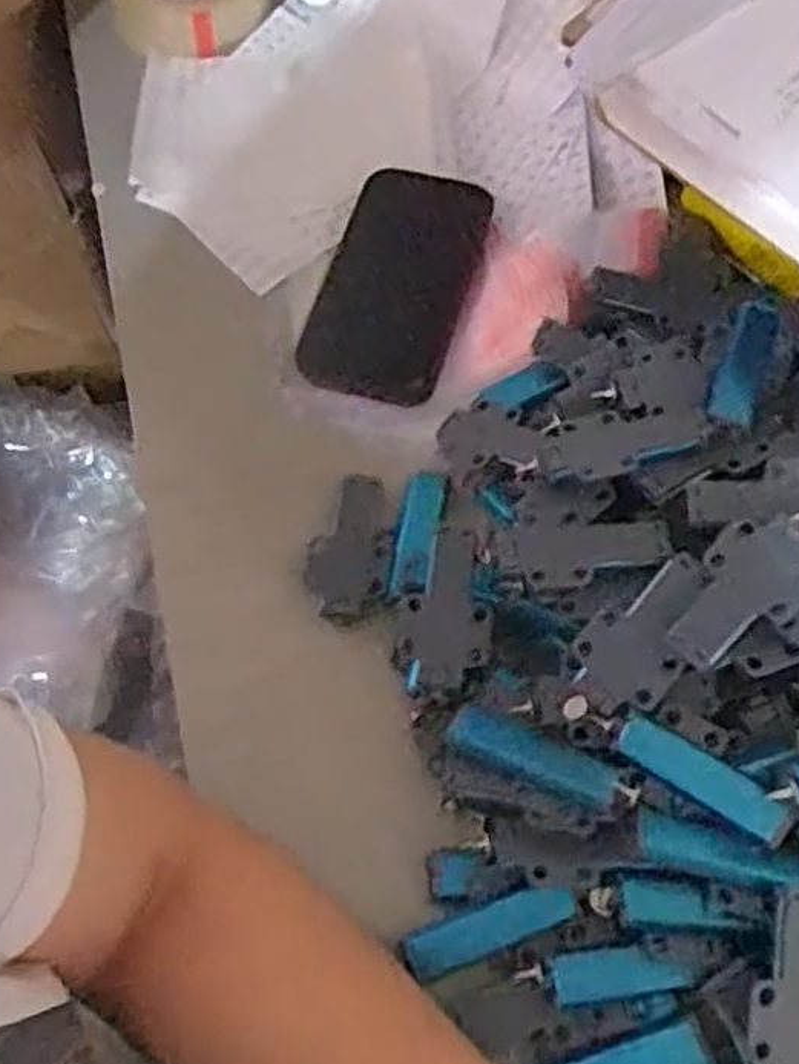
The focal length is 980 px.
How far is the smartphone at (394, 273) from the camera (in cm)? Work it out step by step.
Edge pixels: (438, 176), (354, 397)
Physical size across the view ≈ 14.3 cm
Apparent size = √((438 − 354)² + (397 − 176)²) = 236 px
Distance = focal length × physical size ÷ apparent size = 980 × 14.3 ÷ 236 = 59.4 cm
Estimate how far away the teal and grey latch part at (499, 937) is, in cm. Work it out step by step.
Edge pixels: (406, 963), (572, 894)
Physical size across the view ≈ 7.8 cm
Apparent size = √((572 − 406)² + (963 − 894)²) = 180 px
Distance = focal length × physical size ÷ apparent size = 980 × 7.8 ÷ 180 = 42.5 cm
